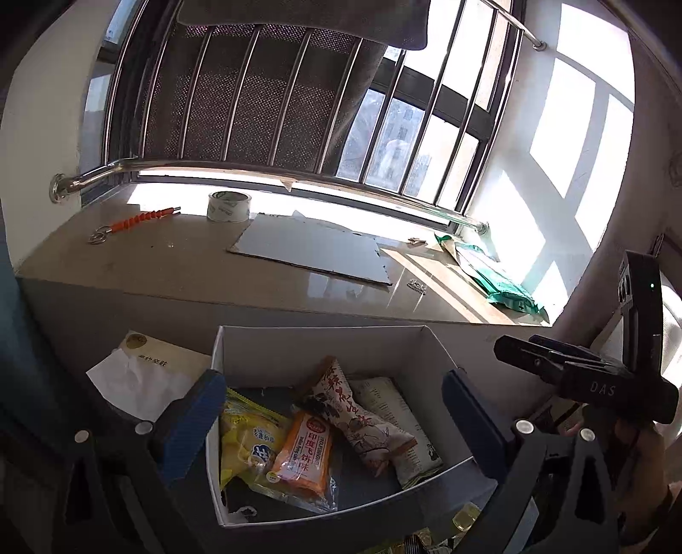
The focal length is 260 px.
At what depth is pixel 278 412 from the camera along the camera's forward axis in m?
0.323

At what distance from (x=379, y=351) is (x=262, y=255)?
24.0cm

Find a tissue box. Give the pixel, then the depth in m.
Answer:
(145,379), 0.217 m

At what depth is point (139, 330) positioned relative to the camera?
28.5 centimetres

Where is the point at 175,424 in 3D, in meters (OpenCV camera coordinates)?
(-0.051, 0.041, 0.064)

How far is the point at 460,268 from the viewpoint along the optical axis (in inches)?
25.55

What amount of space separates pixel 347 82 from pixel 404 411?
2.394ft

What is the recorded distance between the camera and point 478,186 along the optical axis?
0.832m

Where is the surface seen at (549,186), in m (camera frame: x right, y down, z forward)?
(0.637, -0.323, 0.537)

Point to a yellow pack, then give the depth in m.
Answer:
[247,439], 0.229 m

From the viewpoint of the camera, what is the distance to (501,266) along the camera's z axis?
728mm

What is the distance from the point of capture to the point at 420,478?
0.258 m

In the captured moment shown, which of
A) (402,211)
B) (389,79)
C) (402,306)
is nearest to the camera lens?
(402,306)

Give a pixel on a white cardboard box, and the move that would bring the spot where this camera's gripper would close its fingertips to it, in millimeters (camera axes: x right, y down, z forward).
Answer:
(324, 345), offset (-15, 30, 200)

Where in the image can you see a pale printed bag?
[401,422]

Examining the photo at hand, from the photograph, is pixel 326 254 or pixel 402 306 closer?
pixel 402 306

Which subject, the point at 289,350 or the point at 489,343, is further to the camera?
the point at 489,343

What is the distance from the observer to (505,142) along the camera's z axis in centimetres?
67.9

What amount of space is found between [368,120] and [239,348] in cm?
65.1

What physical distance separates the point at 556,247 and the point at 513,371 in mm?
380

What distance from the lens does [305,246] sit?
1.589ft

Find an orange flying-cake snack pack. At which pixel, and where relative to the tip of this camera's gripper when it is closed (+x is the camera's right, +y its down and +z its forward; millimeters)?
(305, 456), offset (-33, 141, 114)
